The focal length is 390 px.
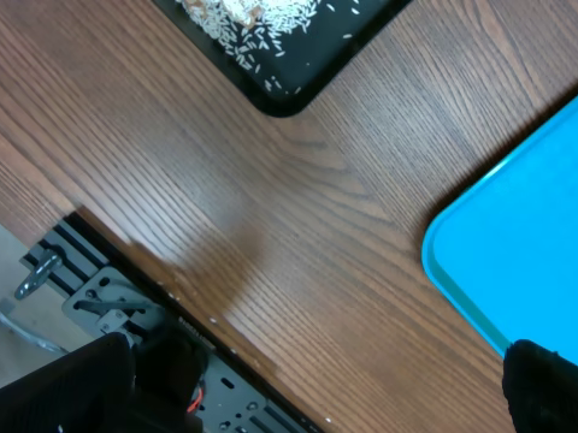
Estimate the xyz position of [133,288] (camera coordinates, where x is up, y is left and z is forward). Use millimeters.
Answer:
(-62, 133, 347)

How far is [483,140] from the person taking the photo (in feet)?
1.033

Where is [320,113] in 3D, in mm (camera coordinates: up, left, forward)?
(84, -26, 317)

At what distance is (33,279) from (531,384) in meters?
0.385

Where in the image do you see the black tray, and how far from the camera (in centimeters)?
(283,72), 30.3 centimeters

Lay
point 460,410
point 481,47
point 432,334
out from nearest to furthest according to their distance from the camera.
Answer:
point 481,47
point 432,334
point 460,410

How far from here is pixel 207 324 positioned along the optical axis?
15.34 inches

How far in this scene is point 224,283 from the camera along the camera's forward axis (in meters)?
0.374

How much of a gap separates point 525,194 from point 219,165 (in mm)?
266

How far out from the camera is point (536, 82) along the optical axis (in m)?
0.297

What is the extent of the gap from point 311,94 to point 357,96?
0.037 m

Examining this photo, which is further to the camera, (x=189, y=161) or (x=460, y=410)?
(x=460, y=410)

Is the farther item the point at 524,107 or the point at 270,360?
the point at 270,360

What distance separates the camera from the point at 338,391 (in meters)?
0.409

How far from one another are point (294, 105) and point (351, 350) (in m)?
0.245

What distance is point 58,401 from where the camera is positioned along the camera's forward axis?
7.3 centimetres

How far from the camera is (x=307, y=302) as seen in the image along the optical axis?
0.375 metres

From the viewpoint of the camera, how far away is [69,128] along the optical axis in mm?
334
